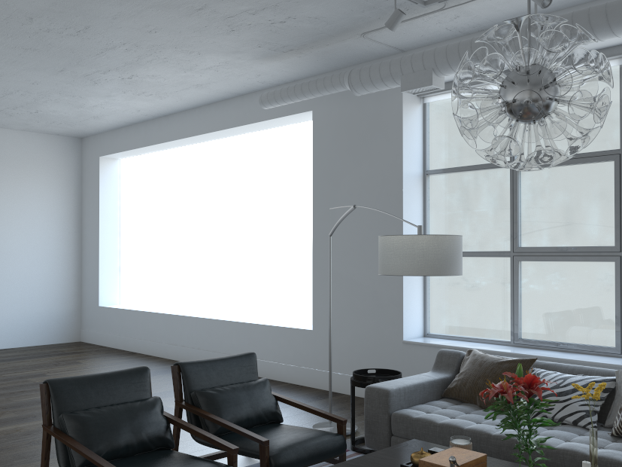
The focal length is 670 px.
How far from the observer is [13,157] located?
985 centimetres

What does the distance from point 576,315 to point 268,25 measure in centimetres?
1459

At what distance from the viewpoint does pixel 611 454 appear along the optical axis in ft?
10.6

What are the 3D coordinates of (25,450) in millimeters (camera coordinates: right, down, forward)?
(-2003, 1520, 4635)

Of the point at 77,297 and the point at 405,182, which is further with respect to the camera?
the point at 77,297

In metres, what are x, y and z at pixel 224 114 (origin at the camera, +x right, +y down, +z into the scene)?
(-1.04, -1.43, 8.02)

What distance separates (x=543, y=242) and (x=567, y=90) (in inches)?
619

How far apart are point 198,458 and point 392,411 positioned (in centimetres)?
129

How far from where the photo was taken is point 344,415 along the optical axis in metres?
5.67

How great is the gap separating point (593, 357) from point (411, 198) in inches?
82.3

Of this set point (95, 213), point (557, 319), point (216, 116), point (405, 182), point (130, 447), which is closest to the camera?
point (130, 447)

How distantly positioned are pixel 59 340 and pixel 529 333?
1128 centimetres

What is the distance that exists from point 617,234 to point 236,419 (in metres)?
3.17

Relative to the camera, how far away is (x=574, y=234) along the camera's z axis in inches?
693

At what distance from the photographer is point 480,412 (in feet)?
13.4

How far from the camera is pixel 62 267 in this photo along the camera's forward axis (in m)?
10.3

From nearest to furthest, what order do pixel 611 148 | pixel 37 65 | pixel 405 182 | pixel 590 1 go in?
pixel 590 1 → pixel 405 182 → pixel 37 65 → pixel 611 148

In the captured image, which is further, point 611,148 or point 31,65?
point 611,148

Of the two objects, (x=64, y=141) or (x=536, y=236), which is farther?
(x=536, y=236)

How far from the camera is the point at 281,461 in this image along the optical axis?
11.8ft

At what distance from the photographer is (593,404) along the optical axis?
150 inches

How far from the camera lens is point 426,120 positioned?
20.8 feet

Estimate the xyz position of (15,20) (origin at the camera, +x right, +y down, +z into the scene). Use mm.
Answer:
(-2344, -1684, 5295)
